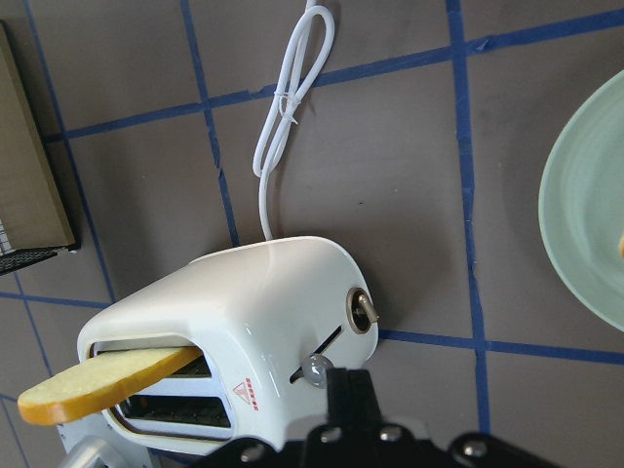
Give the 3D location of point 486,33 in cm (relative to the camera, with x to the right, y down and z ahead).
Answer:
(11.9, -13.9, 31.7)

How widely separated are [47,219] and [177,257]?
22.2cm

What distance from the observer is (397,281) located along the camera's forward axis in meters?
0.41

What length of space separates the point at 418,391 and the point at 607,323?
0.580 ft

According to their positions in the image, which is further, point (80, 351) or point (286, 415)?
point (80, 351)

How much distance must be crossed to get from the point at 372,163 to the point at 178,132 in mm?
221

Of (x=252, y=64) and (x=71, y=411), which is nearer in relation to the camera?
(x=71, y=411)

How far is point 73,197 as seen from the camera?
60.0 centimetres

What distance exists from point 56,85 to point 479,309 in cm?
54.4

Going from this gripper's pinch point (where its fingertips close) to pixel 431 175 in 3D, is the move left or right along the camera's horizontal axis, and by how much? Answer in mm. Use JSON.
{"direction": "right", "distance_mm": 81}

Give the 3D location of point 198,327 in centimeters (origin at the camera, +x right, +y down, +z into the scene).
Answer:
(-8.2, 6.6, 30.8)

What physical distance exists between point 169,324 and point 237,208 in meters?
0.18

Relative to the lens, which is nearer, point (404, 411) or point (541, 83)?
point (541, 83)

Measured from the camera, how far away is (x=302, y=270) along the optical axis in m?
0.36

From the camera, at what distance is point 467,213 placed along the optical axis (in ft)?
1.18

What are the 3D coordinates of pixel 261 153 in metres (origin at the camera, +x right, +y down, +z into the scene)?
(-0.051, -0.070, 0.409)

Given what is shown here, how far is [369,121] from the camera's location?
37.7cm

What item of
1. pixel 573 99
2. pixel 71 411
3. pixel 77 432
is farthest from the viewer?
pixel 77 432

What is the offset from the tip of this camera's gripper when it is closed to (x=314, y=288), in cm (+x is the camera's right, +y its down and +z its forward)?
(-1.3, -1.5, 19.3)

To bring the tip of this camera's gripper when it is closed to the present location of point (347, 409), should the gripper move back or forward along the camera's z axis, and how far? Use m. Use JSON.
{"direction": "back", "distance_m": 0.031}

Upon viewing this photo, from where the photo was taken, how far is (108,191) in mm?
563

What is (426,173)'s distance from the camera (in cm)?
36.7

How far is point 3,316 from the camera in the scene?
80.8cm

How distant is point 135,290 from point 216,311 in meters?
0.34

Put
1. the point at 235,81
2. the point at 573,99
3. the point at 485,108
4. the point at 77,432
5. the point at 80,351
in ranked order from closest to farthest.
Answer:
the point at 573,99
the point at 485,108
the point at 80,351
the point at 235,81
the point at 77,432

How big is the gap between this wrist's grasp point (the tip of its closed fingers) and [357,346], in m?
0.22

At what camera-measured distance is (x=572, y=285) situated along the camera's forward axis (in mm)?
321
